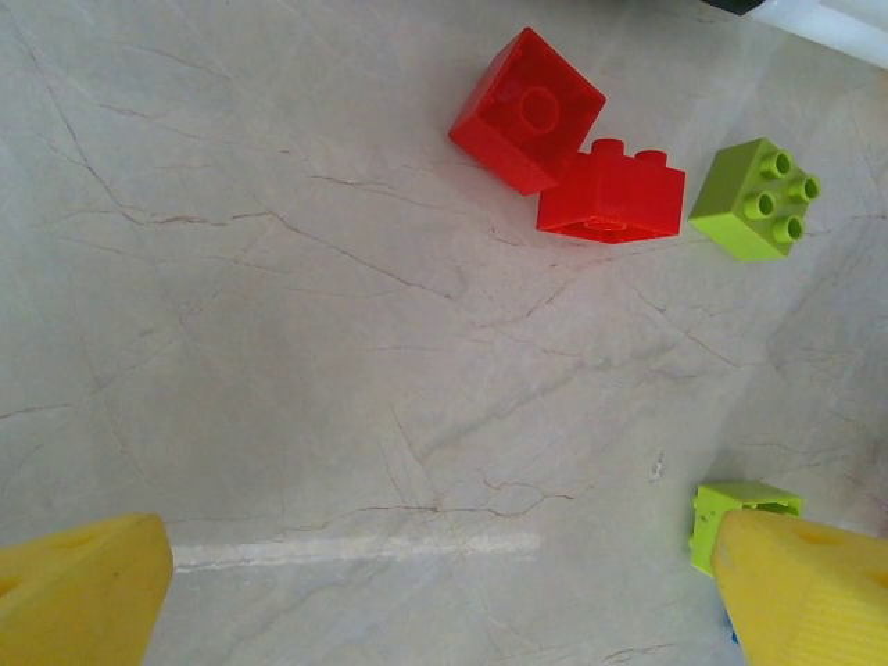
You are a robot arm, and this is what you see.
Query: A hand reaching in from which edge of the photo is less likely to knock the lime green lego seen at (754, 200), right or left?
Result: left
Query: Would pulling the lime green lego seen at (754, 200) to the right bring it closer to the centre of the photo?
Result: no
